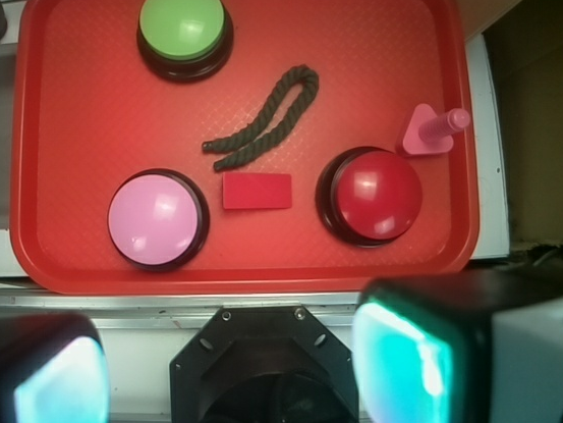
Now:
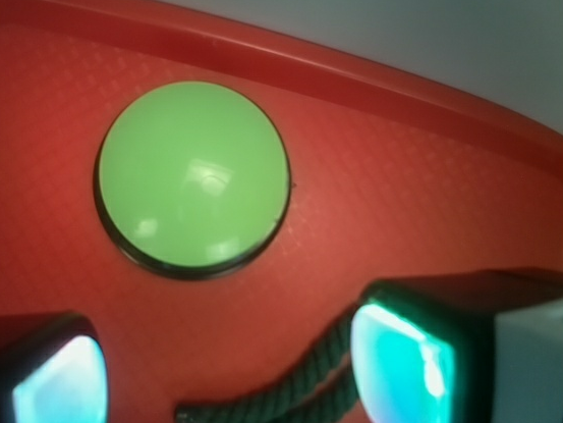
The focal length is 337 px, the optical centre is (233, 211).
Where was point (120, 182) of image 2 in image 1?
[151, 27]
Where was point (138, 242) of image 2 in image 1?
[164, 49]
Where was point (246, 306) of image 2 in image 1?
[227, 90]
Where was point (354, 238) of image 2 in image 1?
[276, 45]
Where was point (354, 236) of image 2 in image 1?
[276, 45]
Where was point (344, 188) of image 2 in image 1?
[264, 23]
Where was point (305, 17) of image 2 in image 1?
out of view
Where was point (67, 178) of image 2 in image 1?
[125, 52]
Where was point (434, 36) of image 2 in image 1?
out of view
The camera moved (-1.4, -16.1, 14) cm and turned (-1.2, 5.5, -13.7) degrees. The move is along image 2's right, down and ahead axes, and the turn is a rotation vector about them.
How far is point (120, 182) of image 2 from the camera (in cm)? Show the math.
Match in image 1: (151, 27)
Lens distortion: small
Corrected for the turn = (151, 27) rotated by (1.2, -5.5, 13.7) degrees = (164, -5)
Disparity in y = -5 - 182 = -187 px
Pixels from centre = -5 - 211 = -216 px
Depth = (focal length × move down - pixels from centre × move ahead) / disparity = (337 × (-16.1) - (-216) × 14) / (-187) = (-5425.7 - (-3024)) / (-187) = -2401.7 / (-187) = 12.8 cm
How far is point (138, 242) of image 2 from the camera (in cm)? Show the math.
Match in image 1: (164, 49)
Lens distortion: small
Corrected for the turn = (164, 49) rotated by (1.2, -5.5, 13.7) degrees = (172, 21)
Disparity in y = 21 - 242 = -221 px
Pixels from centre = 21 - 211 = -190 px
Depth = (focal length × move down - pixels from centre × move ahead) / disparity = (337 × (-16.1) - (-190) × 14) / (-221) = (-5425.7 - (-2660)) / (-221) = -2765.7 / (-221) = 12.5 cm
